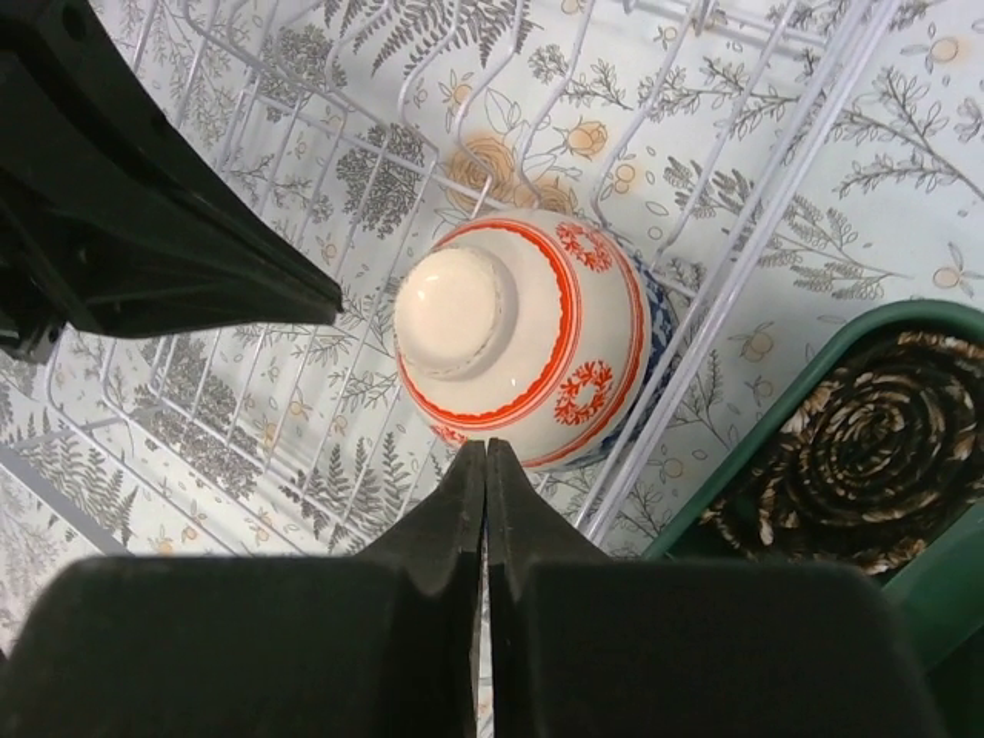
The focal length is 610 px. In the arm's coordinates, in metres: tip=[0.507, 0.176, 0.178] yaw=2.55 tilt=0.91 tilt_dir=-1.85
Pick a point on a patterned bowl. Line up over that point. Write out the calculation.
Patterned bowl: at (534, 329)
Spot straight below the gripper: (567, 425)
Offset right in the image ≈ -0.008 m
Offset up in the image ≈ 0.034 m
Image right, in the arm's axes = (cos(yaw), sin(yaw)) = (cos(2.55), sin(2.55)) = (-0.830, 0.558)
Image up, in the arm's axes = (-sin(yaw), cos(yaw)) = (-0.558, -0.830)
Move = offset right × image right + offset up × image up = -0.008 × (-0.830, 0.558) + 0.034 × (-0.558, -0.830) = (-0.012, -0.033) m
New position = tip + move = (0.507, 0.176) + (-0.012, -0.033) = (0.495, 0.143) m
Length of the move = √((-0.012)² + (-0.033)²) = 0.035 m
Already lined up (within 0.02 m)? 0.035 ≥ 0.02, so no
